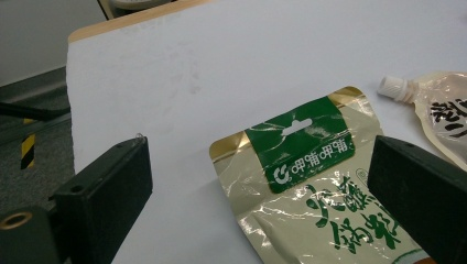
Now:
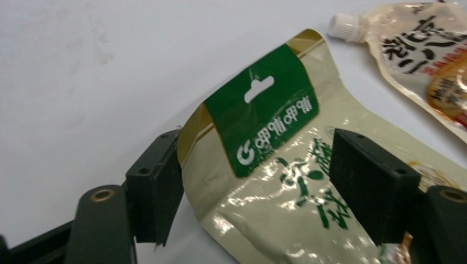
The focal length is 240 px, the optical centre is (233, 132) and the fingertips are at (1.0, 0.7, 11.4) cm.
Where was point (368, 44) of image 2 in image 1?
[415, 105]
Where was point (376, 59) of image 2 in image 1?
[420, 119]
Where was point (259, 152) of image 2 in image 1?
[293, 176]
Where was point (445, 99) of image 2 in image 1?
out of view
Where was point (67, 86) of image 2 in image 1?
[166, 105]
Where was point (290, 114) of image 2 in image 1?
[325, 151]
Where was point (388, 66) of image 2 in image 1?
[433, 127]
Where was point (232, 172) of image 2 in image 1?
[268, 187]
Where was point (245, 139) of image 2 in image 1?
[282, 163]
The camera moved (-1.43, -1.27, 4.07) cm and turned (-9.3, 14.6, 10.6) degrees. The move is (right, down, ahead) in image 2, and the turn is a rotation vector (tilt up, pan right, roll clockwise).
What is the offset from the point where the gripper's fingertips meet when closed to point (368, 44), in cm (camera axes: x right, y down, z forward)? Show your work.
In image 1: (415, 105)
Lens distortion: small
Without the rotation = (415, 105) rotated by (9.3, -14.6, -10.6) degrees = (328, 46)
Disparity in x = 328 - 368 = -40 px
Pixels from centre = 328 - 233 = 95 px
Depth = (focal length × move right - pixels from centre × move ahead) / disparity = (240 × (-1.43) - 95 × 4.07) / (-40) = (-343.2 - 386.65) / (-40) = -729.85 / (-40) = 18.2 cm
Right of the camera = (x - centre x) × depth / focal length = (368 - 233) × 18.2 / 240 = 10.2 cm
Down from the camera = (y - centre y) × depth / focal length = (44 - 132) × 18.2 / 240 = -6.7 cm
From the fingertips = (right, down, depth) - fingertips = (10.2, -6.7, 18.2) - (1.0, 0.7, 11.4) = (9.2, -7.4, 6.8) cm
Is that point where the fingertips would close? no
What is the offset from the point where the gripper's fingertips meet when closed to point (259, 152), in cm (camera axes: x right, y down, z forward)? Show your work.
In image 1: (293, 176)
Lens distortion: small
Without the rotation = (293, 176) rotated by (9.3, -14.6, -10.6) degrees = (234, 130)
Disparity in x = 234 - 259 = -25 px
Pixels from centre = 234 - 233 = 1 px
Depth = (focal length × move right - pixels from centre × move ahead) / disparity = (240 × (-1.43) - 1 × 4.07) / (-25) = (-343.2 - 4.07) / (-25) = -347.27 / (-25) = 13.9 cm
Right of the camera = (x - centre x) × depth / focal length = (259 - 233) × 13.9 / 240 = 1.5 cm
Down from the camera = (y - centre y) × depth / focal length = (152 - 132) × 13.9 / 240 = 1.2 cm
From the fingertips = (right, down, depth) - fingertips = (1.5, 1.2, 13.9) - (1.0, 0.7, 11.4) = (0.5, 0.5, 2.5) cm
Is that point where the fingertips would close? no
